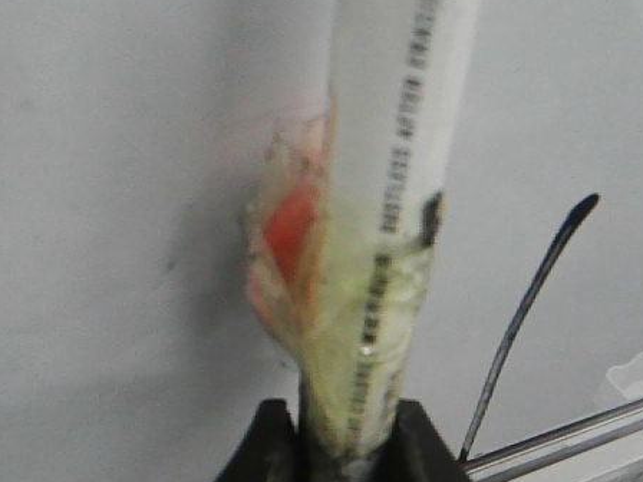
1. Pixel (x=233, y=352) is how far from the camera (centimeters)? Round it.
14 cm
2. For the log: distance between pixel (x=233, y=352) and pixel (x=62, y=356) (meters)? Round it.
0.03 m
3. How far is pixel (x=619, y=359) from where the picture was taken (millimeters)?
227 mm
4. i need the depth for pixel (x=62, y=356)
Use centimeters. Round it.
12 cm
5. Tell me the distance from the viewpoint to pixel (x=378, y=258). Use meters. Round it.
0.08 m
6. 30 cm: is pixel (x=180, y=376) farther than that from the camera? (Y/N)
N
